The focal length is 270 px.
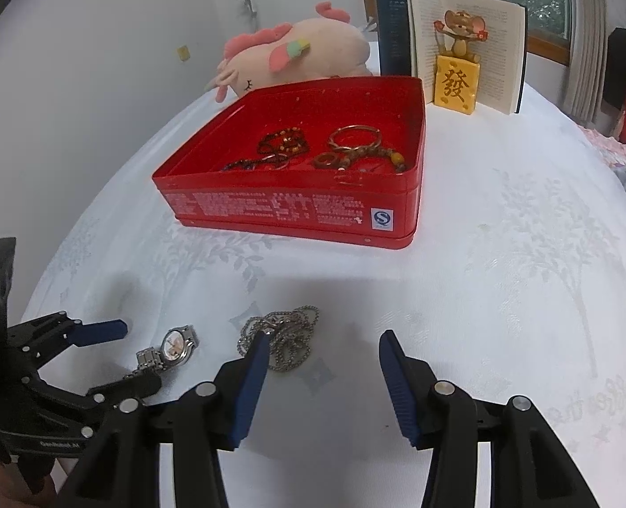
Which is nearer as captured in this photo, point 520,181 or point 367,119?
point 520,181

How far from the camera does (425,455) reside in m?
0.107

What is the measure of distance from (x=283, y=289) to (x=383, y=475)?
142mm

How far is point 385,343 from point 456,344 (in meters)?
0.069

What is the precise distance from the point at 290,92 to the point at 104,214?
376mm

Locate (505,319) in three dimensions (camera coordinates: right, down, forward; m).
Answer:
(0.126, 0.042, 0.143)

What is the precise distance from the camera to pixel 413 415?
0.067m

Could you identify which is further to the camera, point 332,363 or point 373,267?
point 373,267

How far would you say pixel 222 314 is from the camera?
0.641 ft

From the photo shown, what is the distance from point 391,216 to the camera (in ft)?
0.576

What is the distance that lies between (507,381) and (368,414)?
0.287 feet

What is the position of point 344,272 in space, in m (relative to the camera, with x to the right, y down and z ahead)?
(0.023, 0.013, 0.196)

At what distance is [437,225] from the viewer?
0.205 meters

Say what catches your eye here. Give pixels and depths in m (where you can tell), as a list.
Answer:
- chain (284, 341)
- open book (499, 53)
- pink plush toy (289, 56): 0.371 m
- yellow mouse figurine (455, 71): 0.300 m
- ring keychain (355, 142)

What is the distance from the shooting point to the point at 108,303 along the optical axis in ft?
0.772

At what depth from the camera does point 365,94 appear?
1.026 feet

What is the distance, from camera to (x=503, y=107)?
32.3cm

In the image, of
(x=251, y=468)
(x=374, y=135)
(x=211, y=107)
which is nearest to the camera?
(x=251, y=468)
